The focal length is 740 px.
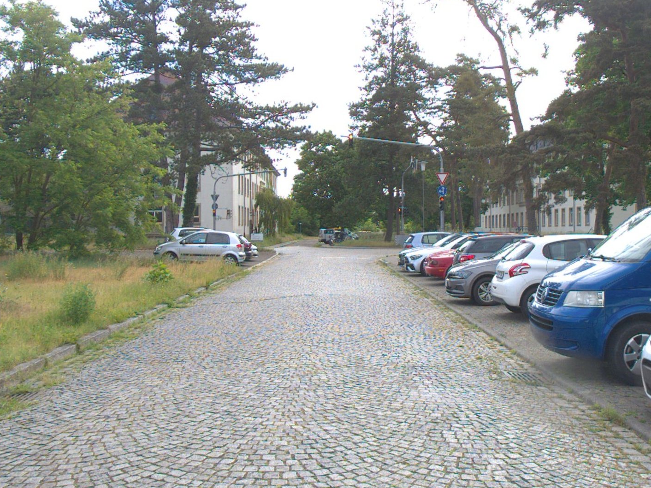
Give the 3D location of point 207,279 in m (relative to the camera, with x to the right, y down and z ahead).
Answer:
(-3.28, 0.95, 20.91)

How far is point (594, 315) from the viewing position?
26.0ft

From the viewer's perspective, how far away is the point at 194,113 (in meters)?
54.2

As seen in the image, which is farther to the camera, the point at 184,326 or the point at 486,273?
the point at 486,273

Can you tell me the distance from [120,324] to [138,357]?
3.20m

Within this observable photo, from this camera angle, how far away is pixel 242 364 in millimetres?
8790

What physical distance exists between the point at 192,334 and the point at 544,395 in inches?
227

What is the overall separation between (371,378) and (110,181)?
23633mm

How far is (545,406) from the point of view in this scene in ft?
23.0

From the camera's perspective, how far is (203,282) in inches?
832

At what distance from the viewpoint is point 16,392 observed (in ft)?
26.2

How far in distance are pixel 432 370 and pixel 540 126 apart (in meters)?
25.3

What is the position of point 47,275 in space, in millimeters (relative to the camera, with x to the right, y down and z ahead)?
(-7918, 844, 21492)

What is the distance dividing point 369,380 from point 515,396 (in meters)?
1.50

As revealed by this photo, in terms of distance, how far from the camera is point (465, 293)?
16.2 meters

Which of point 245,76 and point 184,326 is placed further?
point 245,76

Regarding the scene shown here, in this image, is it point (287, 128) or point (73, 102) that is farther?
point (287, 128)

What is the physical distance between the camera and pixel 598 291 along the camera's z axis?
8.05m

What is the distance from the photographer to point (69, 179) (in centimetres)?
2728

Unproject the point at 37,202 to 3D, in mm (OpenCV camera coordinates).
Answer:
(-10981, -1529, 28738)

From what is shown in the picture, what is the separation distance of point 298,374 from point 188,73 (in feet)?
137

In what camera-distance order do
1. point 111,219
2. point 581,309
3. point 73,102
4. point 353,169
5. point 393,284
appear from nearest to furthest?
1. point 581,309
2. point 393,284
3. point 111,219
4. point 73,102
5. point 353,169

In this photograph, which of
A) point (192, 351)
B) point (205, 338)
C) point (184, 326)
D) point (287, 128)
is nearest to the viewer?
point (192, 351)
